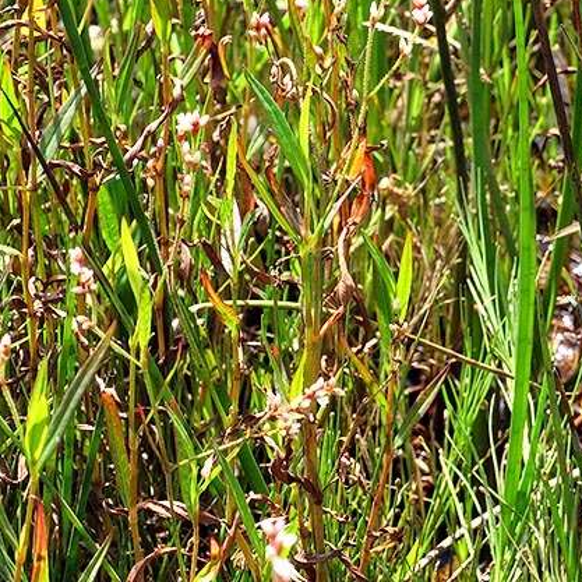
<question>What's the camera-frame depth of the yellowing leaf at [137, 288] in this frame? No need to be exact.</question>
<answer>Depth: 77 cm.</answer>
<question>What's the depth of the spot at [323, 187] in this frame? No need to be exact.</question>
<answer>Depth: 79 cm.</answer>
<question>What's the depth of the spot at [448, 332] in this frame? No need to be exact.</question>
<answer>Depth: 100 cm.</answer>
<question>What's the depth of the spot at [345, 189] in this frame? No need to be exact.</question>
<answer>Depth: 83 cm.</answer>
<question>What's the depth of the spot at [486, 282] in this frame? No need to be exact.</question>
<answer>Depth: 87 cm.</answer>
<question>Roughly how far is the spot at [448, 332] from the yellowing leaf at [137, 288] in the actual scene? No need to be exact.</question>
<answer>Estimated: 27 cm.</answer>
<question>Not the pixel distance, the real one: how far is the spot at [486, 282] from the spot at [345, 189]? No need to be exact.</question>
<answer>It's about 8 cm.</answer>
